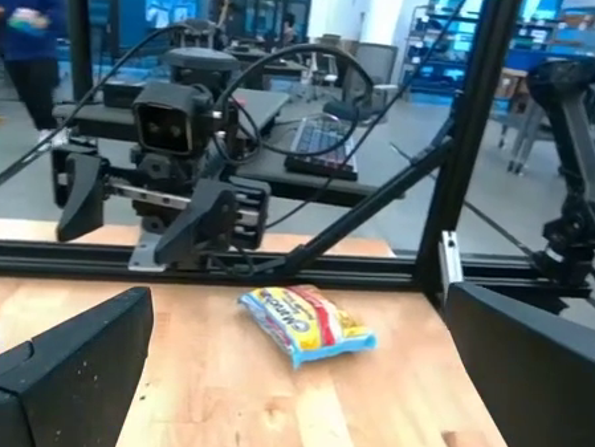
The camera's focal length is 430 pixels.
Q: so is the packet at (316, 332) left of the tool tip or what
Yes or no?
A: No.
Q: Would a 20 inches advance of the TCP along its approach vector fall short of the packet at (316, 332)? Yes or no?
A: No.
